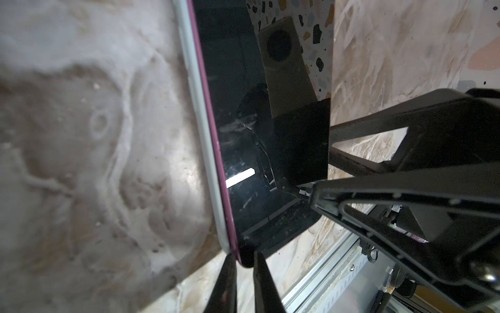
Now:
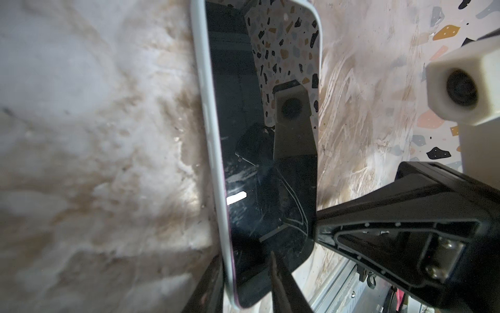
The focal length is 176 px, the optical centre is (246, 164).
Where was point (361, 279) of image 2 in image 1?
[363, 253]
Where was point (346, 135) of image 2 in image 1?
[346, 97]
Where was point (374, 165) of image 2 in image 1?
hidden
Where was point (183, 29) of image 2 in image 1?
out of view
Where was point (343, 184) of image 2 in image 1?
hidden
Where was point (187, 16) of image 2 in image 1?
out of view
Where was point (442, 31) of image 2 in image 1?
out of view
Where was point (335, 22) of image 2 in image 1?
out of view
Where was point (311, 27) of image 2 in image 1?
out of view
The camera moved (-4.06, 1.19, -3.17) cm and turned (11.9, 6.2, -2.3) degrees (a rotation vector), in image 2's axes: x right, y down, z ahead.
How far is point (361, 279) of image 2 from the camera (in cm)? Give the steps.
Same point in image 1: (363, 253)
Lens distortion: small, but non-square pixels can throw off triangulation
Depth by eye ~ 28.6 cm
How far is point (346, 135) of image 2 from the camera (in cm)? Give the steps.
Same point in image 1: (346, 97)
Lens distortion: small
Without the rotation = (346, 97) rotated by (-11.9, -6.2, 2.3) degrees = (320, 142)
Shift in x = 320 - 346 = -26 px
Pixels from centre = 320 - 246 = 74 px
Depth = (focal length * move right - pixels from centre * move ahead) / shift = (176 * (-4.06) - 74 * (-3.17)) / (-26) = (-714.56 - (-234.58)) / (-26) = -479.98 / (-26) = 18.5 cm
